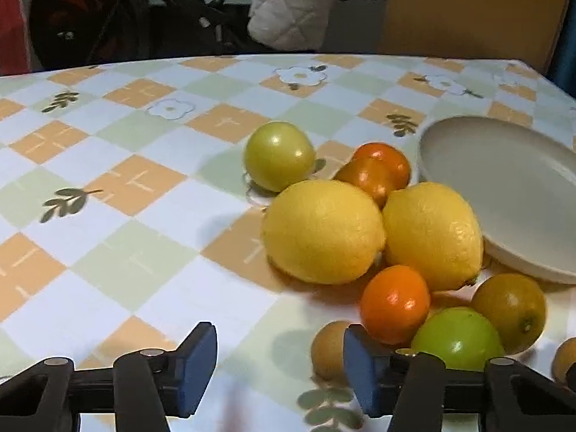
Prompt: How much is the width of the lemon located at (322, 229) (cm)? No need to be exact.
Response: My estimate is 6 centimetres.

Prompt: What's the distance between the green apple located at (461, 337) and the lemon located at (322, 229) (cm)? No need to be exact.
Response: Looks like 8 centimetres.

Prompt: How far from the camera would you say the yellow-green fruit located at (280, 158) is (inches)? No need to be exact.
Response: It's 11 inches away.

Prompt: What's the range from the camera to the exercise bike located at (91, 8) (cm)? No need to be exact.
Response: Maybe 107 centimetres.

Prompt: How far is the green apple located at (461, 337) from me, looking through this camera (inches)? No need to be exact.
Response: Looks like 7 inches.

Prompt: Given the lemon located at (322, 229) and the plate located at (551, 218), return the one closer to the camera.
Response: That's the lemon.

